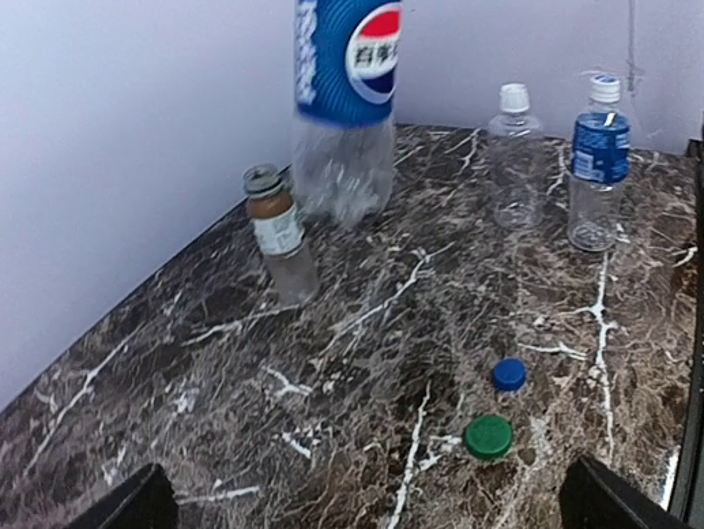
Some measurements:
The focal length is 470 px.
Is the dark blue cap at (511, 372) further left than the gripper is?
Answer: no
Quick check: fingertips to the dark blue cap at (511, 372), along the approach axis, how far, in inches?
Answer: 10.1
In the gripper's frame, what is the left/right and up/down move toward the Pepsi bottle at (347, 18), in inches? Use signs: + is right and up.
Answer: [-0.3, 4.0]
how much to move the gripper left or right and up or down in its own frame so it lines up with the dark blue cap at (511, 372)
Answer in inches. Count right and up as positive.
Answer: [5.3, -7.2]
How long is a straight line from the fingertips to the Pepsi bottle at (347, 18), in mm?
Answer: 197
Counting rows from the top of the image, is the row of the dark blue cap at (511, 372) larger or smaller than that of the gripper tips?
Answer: smaller
